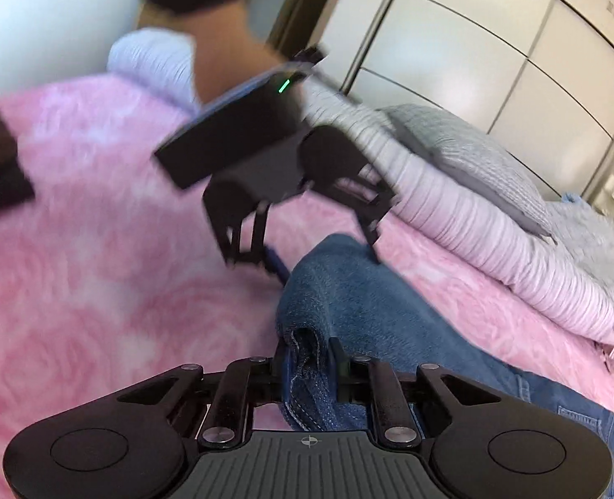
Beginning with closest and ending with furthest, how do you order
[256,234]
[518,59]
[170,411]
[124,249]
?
[170,411]
[124,249]
[256,234]
[518,59]

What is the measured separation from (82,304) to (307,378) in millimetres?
141

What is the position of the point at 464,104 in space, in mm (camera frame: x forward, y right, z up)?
(1341, 819, 776)

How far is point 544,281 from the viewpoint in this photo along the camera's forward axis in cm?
41.4

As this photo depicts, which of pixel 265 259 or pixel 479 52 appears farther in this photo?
pixel 479 52

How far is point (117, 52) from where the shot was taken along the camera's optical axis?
61.1 cm

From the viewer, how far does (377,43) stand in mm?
1353

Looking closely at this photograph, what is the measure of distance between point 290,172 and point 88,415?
18.8 cm

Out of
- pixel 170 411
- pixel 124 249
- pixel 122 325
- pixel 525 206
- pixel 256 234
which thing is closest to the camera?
pixel 170 411

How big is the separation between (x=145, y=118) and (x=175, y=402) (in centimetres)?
48.5

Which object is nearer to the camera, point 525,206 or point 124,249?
point 124,249

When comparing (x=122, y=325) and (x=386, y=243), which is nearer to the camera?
(x=122, y=325)

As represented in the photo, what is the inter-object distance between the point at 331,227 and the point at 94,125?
14.58 inches

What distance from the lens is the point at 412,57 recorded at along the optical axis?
1.329 meters

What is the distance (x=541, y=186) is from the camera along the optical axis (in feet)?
4.366

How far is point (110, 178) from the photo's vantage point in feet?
0.840

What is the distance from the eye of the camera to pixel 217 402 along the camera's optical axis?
0.067 m

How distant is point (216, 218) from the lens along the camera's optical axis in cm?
23.1

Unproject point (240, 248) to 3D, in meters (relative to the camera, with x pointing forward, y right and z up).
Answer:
(0.253, -0.055, 0.001)

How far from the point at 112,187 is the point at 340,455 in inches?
11.54

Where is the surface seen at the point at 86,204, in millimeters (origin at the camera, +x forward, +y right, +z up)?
(216, -190, 43)

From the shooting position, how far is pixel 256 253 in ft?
0.788

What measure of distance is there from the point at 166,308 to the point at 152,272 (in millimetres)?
32
